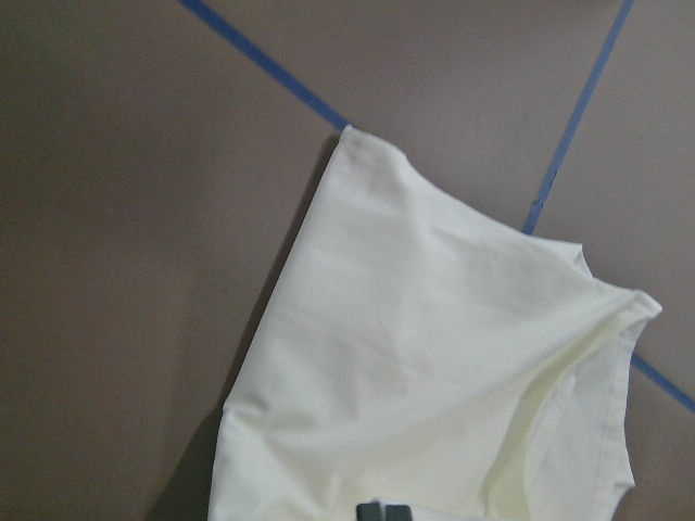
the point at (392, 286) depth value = 33 cm
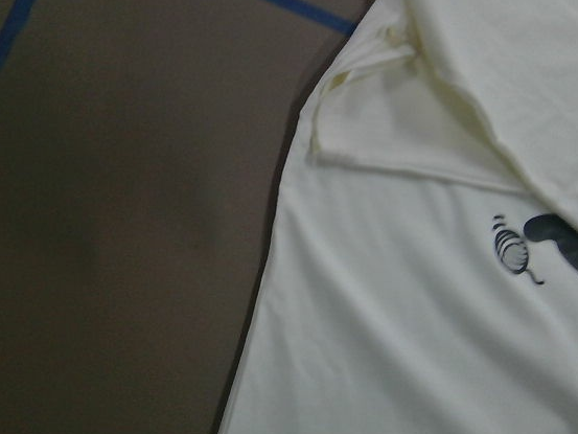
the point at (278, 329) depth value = 28 cm
